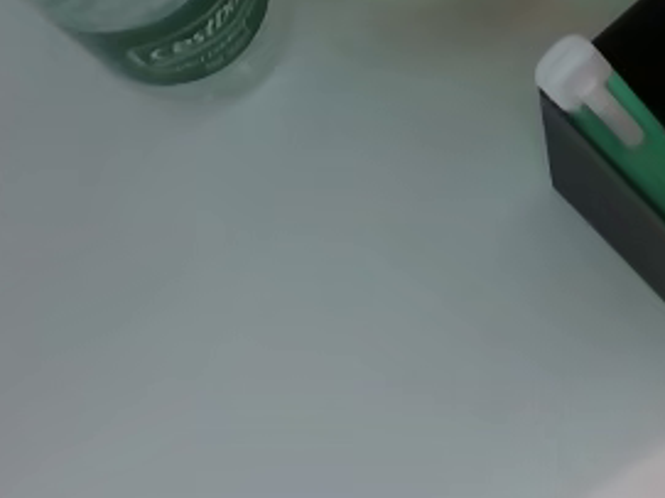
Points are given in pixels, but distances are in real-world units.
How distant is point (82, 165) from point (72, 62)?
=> The straight-line distance between point (72, 62) and point (82, 165) is 0.034 meters.
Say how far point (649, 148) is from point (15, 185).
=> In the real scene, point (649, 148) and point (15, 185) are separated by 0.209 meters, point to point.
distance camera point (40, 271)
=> Along the camera's viewing axis, point (40, 271) is 0.470 meters out.
